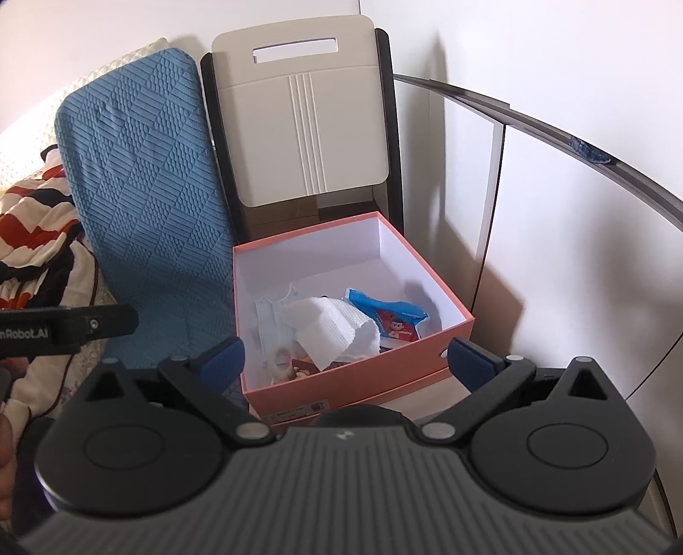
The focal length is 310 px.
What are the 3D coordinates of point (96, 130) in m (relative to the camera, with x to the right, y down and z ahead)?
(-0.489, -0.257, 0.436)

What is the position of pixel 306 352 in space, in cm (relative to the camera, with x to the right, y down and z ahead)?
(-6.2, 14.3, 48.2)

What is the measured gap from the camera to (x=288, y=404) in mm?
353

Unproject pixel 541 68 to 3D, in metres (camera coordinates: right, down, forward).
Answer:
(0.244, -0.242, 0.284)

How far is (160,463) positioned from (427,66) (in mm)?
819

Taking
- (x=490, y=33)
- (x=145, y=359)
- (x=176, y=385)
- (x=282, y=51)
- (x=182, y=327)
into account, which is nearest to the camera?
(x=176, y=385)

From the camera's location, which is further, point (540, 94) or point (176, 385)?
point (540, 94)

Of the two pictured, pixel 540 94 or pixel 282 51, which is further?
pixel 282 51

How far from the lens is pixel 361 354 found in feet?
1.430

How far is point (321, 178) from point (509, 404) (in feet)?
1.845

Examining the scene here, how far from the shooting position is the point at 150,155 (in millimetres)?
491

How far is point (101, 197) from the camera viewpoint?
1.654 feet

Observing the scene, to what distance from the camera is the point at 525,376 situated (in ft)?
0.239

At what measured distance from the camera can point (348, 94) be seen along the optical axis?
51.9 centimetres

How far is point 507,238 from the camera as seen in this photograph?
1.518ft

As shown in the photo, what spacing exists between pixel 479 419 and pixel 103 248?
0.758 meters

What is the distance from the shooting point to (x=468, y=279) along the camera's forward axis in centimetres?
62.0

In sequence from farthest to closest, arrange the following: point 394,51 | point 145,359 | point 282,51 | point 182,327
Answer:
point 394,51
point 182,327
point 145,359
point 282,51

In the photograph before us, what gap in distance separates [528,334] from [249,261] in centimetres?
52.6

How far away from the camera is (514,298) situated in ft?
1.541

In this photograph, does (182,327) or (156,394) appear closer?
(156,394)

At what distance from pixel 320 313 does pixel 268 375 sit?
0.421 ft

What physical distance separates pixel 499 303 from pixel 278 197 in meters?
0.455
